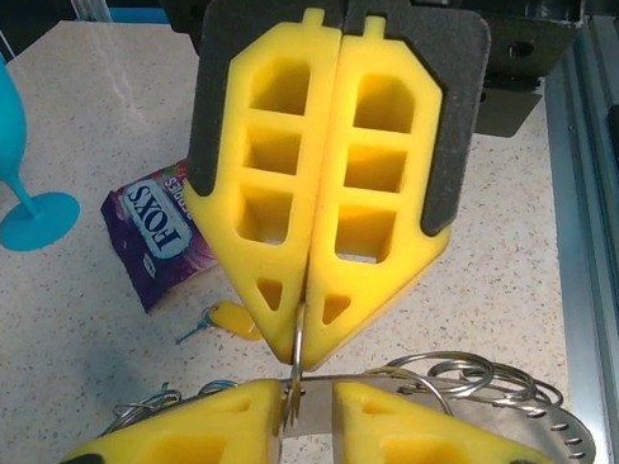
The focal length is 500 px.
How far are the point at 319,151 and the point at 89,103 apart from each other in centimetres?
58.2

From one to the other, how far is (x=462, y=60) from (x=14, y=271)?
0.434 metres

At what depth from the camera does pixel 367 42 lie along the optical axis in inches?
3.43

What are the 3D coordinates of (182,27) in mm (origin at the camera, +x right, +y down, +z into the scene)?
(-34, -54, 129)

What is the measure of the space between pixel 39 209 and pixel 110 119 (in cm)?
15.0

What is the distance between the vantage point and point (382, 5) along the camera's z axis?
86 millimetres

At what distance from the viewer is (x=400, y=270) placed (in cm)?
8.9

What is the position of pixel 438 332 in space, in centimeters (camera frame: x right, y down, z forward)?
(8.9, 6.9, 34.3)

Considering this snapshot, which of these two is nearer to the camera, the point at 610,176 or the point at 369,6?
the point at 369,6

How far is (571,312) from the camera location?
350mm

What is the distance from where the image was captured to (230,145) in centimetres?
9.0

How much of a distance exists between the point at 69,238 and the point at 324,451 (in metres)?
0.291

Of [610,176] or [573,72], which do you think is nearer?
[610,176]

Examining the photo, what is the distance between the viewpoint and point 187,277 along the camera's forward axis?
38.0 cm

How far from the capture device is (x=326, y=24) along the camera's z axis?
0.290ft

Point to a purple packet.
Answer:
(154, 228)

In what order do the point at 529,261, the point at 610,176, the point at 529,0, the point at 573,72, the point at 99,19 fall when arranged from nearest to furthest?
1. the point at 529,0
2. the point at 529,261
3. the point at 610,176
4. the point at 573,72
5. the point at 99,19

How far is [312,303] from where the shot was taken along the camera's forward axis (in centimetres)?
9.1
